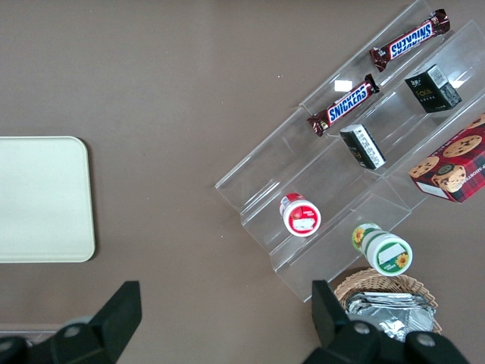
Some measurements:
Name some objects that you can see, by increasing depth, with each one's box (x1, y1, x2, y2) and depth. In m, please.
white tub with sunflower: [352, 223, 413, 276]; 0.381 m
white tub with red lid: [280, 193, 321, 237]; 0.409 m
chocolate candy bar: [340, 124, 386, 170]; 0.432 m
chocolate candy bar: [307, 74, 380, 136]; 0.515 m
clear plastic display rack: [215, 0, 485, 301]; 0.609 m
wicker basket: [335, 268, 442, 334]; 0.622 m

